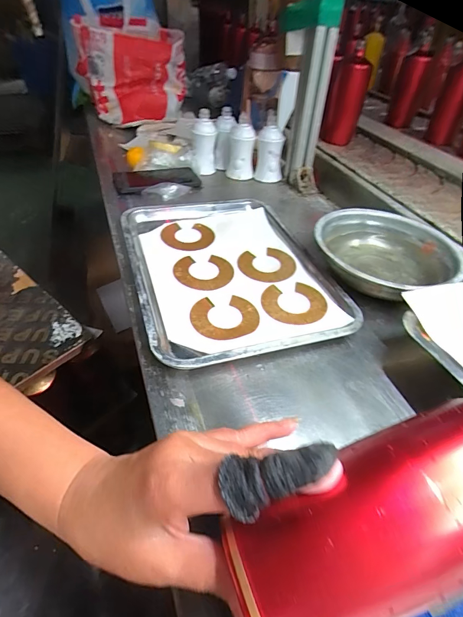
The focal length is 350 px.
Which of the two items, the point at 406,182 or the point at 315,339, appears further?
the point at 406,182

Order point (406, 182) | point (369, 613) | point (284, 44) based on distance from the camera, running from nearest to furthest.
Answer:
point (369, 613) < point (284, 44) < point (406, 182)

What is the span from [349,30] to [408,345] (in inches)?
48.10

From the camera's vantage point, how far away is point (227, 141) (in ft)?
2.48

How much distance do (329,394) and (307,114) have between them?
1.856ft

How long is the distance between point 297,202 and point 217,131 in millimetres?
227

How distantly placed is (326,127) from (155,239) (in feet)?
1.93

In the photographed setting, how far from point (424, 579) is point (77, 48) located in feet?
3.96

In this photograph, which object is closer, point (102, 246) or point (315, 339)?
point (315, 339)

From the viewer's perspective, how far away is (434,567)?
17.7 cm

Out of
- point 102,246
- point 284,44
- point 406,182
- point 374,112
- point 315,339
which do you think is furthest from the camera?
point 102,246

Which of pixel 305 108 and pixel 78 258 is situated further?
pixel 78 258

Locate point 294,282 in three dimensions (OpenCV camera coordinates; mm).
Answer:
(88, -36, 489)

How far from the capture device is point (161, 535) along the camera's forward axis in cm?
18.6

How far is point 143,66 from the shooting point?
93.1cm

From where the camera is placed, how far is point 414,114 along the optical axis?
109.5 cm

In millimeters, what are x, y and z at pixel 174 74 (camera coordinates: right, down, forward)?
(-150, -617, 931)

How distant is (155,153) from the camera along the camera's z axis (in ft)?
2.39

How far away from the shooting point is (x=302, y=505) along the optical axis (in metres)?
0.19

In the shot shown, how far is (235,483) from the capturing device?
16.8cm

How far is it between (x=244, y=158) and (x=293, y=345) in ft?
1.62

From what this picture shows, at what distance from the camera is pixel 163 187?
668mm

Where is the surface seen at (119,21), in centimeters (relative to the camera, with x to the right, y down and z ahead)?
(-29.7, -76.2, 93.7)
